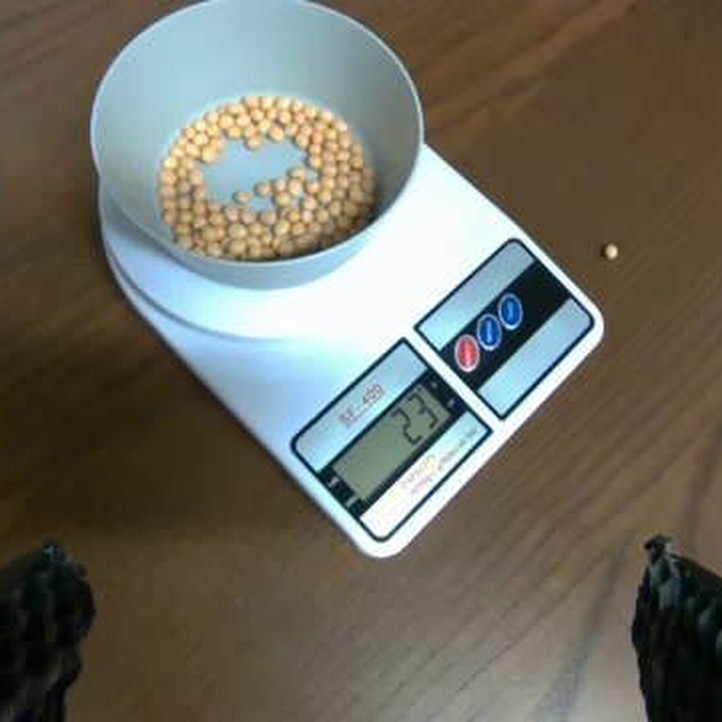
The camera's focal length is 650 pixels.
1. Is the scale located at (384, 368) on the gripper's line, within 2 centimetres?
no
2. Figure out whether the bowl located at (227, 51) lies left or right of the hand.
left
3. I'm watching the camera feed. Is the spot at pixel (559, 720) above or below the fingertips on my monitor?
below
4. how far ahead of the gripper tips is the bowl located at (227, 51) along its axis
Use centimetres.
22.7 centimetres
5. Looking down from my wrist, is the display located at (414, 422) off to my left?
no
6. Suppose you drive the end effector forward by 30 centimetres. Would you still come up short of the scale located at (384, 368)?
no
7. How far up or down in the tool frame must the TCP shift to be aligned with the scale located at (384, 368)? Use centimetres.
down 5.1 centimetres
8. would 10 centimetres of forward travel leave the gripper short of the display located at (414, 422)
yes
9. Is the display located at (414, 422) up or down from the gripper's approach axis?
down
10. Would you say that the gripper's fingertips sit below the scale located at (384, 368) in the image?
yes
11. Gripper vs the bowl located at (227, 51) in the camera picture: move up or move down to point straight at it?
up
